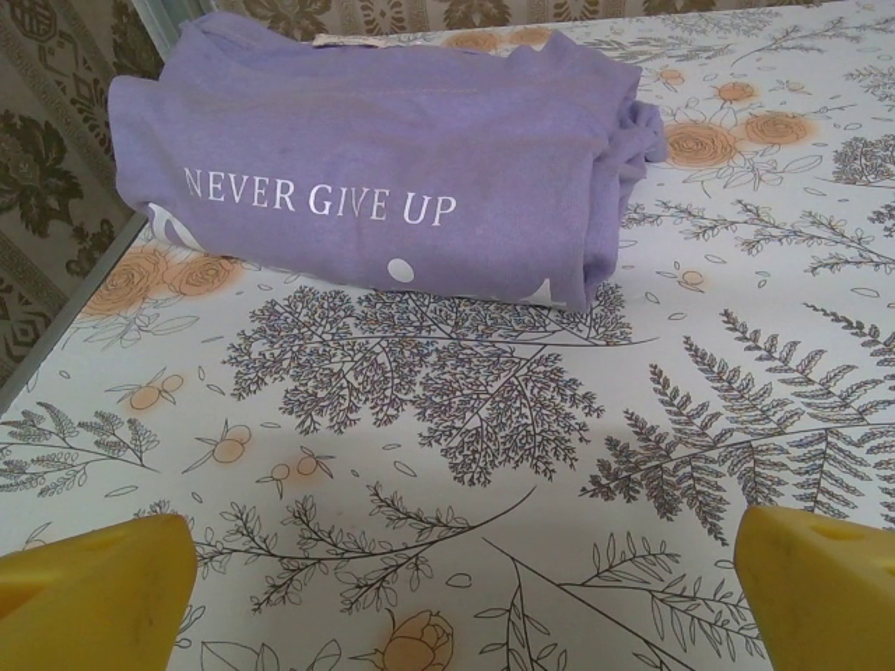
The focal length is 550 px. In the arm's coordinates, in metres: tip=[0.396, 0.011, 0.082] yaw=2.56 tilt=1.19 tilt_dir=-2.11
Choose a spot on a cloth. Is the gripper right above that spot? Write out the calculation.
Cloth: at (421, 168)
Where the gripper would land: (490, 633)
Offset right in the image: about -0.015 m
Offset up in the image: about 0.142 m
Image right, in the arm's axes = (cos(yaw), sin(yaw)) = (cos(2.56), sin(2.56)) = (-0.836, 0.549)
Image up, in the arm's axes = (-sin(yaw), cos(yaw)) = (-0.549, -0.836)
Move = offset right * image right + offset up * image up = -0.015 * (-0.836, 0.549) + 0.142 * (-0.549, -0.836) = (-0.065, -0.127) m
Target = tip + move = (0.396, 0.011) + (-0.065, -0.127) = (0.331, -0.116) m
Length of the move = sqrt((-0.065)^2 + (-0.127)^2) = 0.143 m
Lined up (within 0.02 m)? 0.143 >= 0.02, so no
